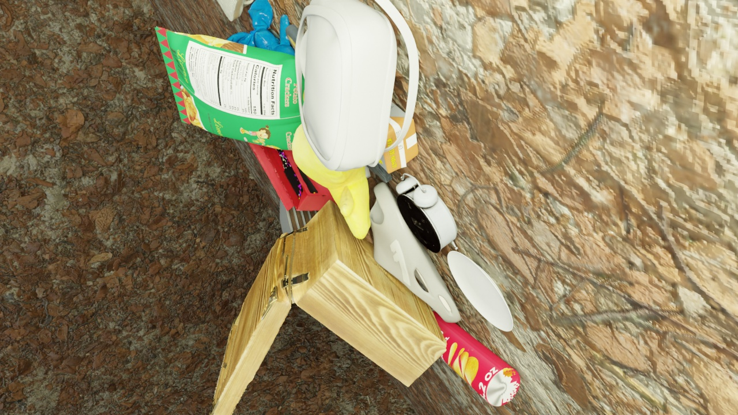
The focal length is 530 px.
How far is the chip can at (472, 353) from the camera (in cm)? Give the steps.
Edge pixels: (433, 312), (520, 381)
Actual size across the view ≈ 19.5 cm
Size in pixels = √((520 − 433)² + (381 − 312)²) = 111 px
Depth = focal length × actual size ÷ size in pixels = 530 × 19.5 ÷ 111 = 93.1 cm
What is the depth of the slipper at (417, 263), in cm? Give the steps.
Edge pixels: (375, 185), (456, 322)
Actual size across the view ≈ 25.6 cm
Size in pixels = √((456 − 375)² + (322 − 185)²) = 159 px
Depth = focal length × actual size ÷ size in pixels = 530 × 25.6 ÷ 159 = 85.3 cm
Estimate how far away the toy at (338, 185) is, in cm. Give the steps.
Edge pixels: (294, 132), (370, 225)
Actual size across the view ≈ 17.6 cm
Size in pixels = √((370 − 294)² + (225 − 132)²) = 120 px
Depth = focal length × actual size ÷ size in pixels = 530 × 17.6 ÷ 120 = 77.7 cm
